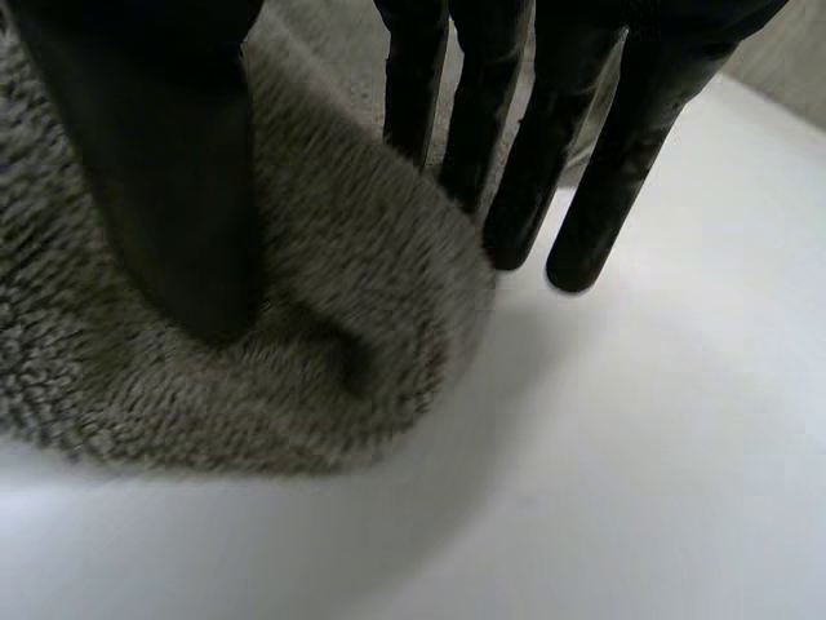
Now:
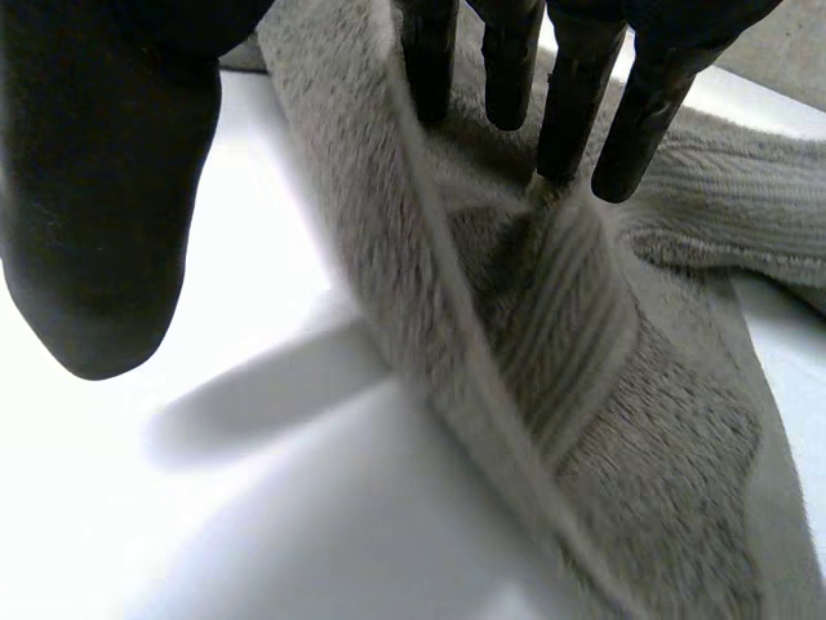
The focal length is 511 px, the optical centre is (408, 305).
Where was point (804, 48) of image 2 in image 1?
out of view
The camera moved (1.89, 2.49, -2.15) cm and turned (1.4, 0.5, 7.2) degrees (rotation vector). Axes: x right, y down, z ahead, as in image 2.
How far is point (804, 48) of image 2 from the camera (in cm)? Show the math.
Same point in image 1: out of view, so can't triangulate
Depth by eye ≈ 56.3 cm
